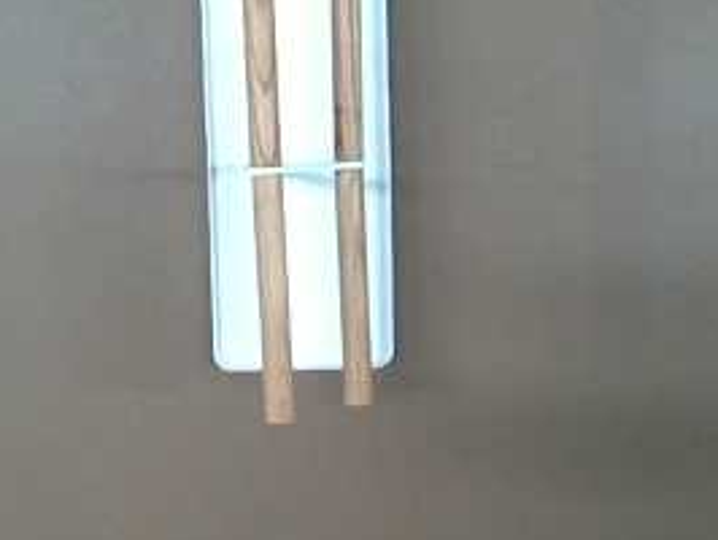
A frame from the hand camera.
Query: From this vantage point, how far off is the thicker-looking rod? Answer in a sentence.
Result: It's 489 millimetres away.
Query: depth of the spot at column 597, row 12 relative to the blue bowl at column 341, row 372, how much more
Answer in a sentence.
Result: I don't see the blue bowl anywhere in the frame.
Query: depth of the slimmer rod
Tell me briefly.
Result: Depth: 516 millimetres.
